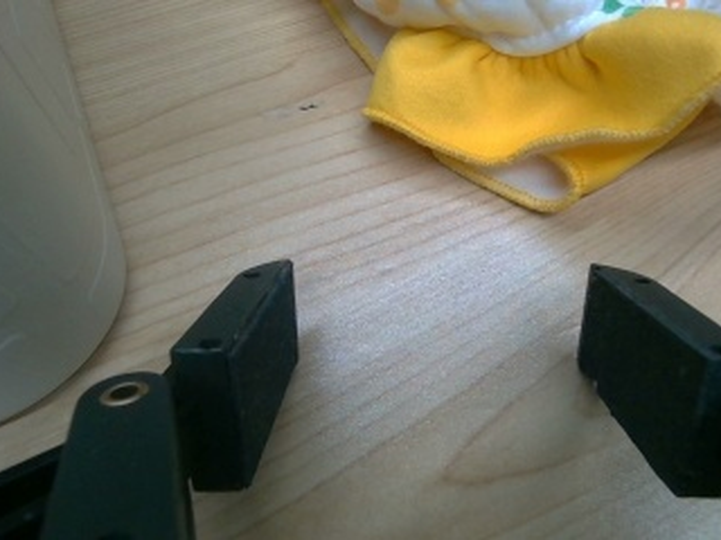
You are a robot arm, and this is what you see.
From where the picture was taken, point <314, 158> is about 5 inches away.
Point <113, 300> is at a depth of 4 inches.
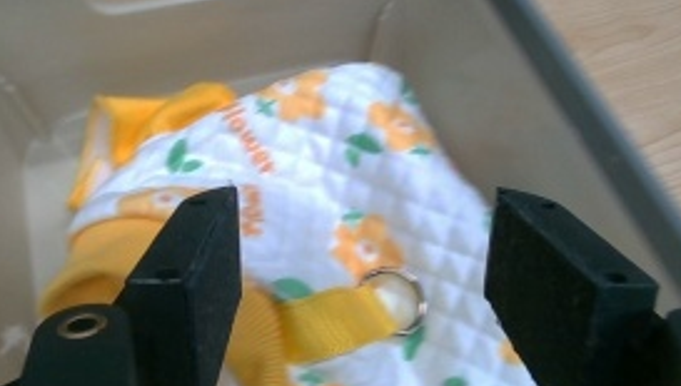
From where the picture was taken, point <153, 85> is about 9 inches away.
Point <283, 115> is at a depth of 8 inches.
